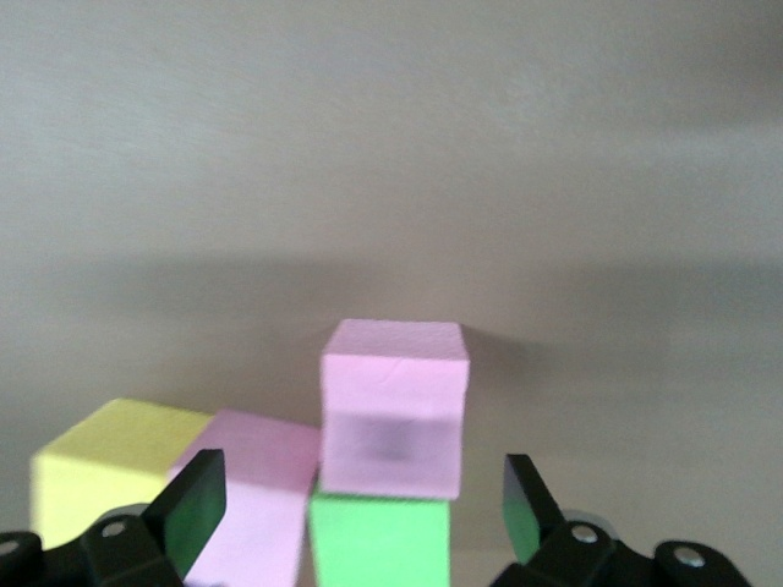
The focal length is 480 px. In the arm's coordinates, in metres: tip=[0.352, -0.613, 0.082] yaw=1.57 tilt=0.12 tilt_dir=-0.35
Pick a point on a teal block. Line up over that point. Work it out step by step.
Teal block: at (371, 541)
Where the gripper would land: (372, 437)
Gap right in the picture: about -0.003 m
Gap up in the picture: about -0.050 m
Picture right, in the arm's axes = (cos(yaw), sin(yaw)) = (cos(1.57), sin(1.57)) = (0.001, 1.000)
Picture up, in the arm's axes = (-sin(yaw), cos(yaw)) = (-1.000, 0.001)
Move = gap right * picture right + gap up * picture up = -0.003 * (0.001, 1.000) + (-0.050) * (-1.000, 0.001) = (0.050, -0.003) m
New position = tip + move = (0.352, -0.613) + (0.050, -0.003) = (0.402, -0.616) m
Distance to move = sqrt(0.050^2 + (-0.003)^2) = 0.050 m
Lined up to begin with (within 0.02 m)? 0.050 >= 0.02, so no
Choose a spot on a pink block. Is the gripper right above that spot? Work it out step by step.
Pink block: at (393, 376)
Where the gripper would land: (372, 437)
Gap right in the picture: about 0.008 m
Gap up in the picture: about 0.027 m
Picture right, in the arm's axes = (cos(yaw), sin(yaw)) = (cos(1.57), sin(1.57)) = (0.001, 1.000)
Picture up, in the arm's axes = (-sin(yaw), cos(yaw)) = (-1.000, 0.001)
Move = gap right * picture right + gap up * picture up = 0.008 * (0.001, 1.000) + 0.027 * (-1.000, 0.001) = (-0.027, 0.008) m
New position = tip + move = (0.352, -0.613) + (-0.027, 0.008) = (0.325, -0.605) m
Distance to move = sqrt((-0.027)^2 + 0.008^2) = 0.028 m
Lined up (within 0.02 m)? 0.028 >= 0.02, so no
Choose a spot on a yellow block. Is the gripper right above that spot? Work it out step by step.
Yellow block: at (110, 464)
Where the gripper would land: (372, 437)
Gap right in the picture: about -0.118 m
Gap up in the picture: about -0.018 m
Picture right, in the arm's axes = (cos(yaw), sin(yaw)) = (cos(1.57), sin(1.57)) = (0.001, 1.000)
Picture up, in the arm's axes = (-sin(yaw), cos(yaw)) = (-1.000, 0.001)
Move = gap right * picture right + gap up * picture up = -0.118 * (0.001, 1.000) + (-0.018) * (-1.000, 0.001) = (0.018, -0.118) m
New position = tip + move = (0.352, -0.613) + (0.018, -0.118) = (0.370, -0.731) m
Distance to move = sqrt(0.018^2 + (-0.118)^2) = 0.119 m
Lined up (within 0.02 m)? 0.119 >= 0.02, so no
